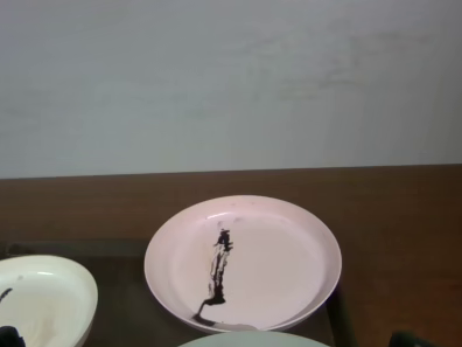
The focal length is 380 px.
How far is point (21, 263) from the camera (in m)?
0.406
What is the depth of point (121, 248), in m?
0.447
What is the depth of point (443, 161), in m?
0.581
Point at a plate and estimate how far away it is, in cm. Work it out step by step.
Position in the image: (245, 262)
Opposite edges: (145, 264), (341, 264)
Span in pixels = 341 − 145 = 196 px
Actual span ≈ 18.8 cm
Distance from the camera = focal length × actual span / span in pixels = 380 × 18.8 / 196 = 36.4 cm
